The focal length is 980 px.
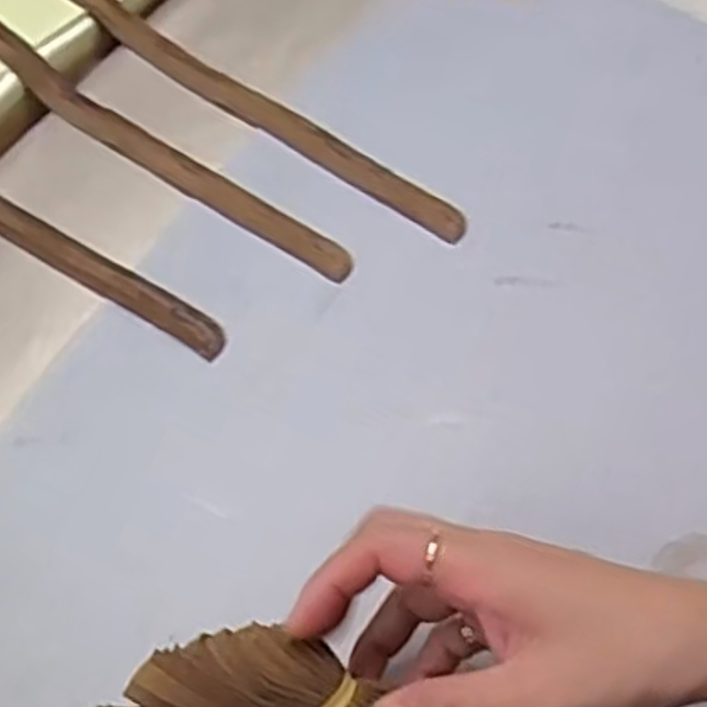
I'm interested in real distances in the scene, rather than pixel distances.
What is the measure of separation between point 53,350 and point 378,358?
15.5 centimetres

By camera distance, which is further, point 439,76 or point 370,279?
point 439,76

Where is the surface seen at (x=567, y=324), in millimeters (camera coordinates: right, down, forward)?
(102, -13, 473)

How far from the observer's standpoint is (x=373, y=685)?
334 mm

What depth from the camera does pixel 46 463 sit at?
436 mm

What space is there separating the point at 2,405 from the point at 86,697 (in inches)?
5.61

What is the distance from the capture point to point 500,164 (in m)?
0.51

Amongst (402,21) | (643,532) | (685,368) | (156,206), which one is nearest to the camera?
(643,532)

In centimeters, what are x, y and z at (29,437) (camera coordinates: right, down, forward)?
(-14.8, 3.9, 44.4)

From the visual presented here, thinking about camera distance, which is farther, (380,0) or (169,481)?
(380,0)

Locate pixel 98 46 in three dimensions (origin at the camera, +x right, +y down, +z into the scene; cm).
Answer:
(-14.0, -16.7, 56.2)

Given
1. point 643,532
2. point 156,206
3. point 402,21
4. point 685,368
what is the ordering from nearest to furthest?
1. point 643,532
2. point 685,368
3. point 156,206
4. point 402,21

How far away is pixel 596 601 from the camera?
0.996ft

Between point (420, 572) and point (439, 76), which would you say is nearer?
point (420, 572)

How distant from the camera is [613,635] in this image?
296mm

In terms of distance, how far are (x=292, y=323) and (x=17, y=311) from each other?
0.442 ft

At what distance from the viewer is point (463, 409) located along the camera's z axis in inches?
17.60

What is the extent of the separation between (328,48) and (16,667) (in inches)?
14.00

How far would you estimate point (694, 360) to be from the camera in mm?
463

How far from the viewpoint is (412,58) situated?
545 millimetres

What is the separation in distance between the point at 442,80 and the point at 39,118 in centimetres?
21.6

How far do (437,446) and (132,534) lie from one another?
0.14 metres

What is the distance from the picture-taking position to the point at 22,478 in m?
0.43
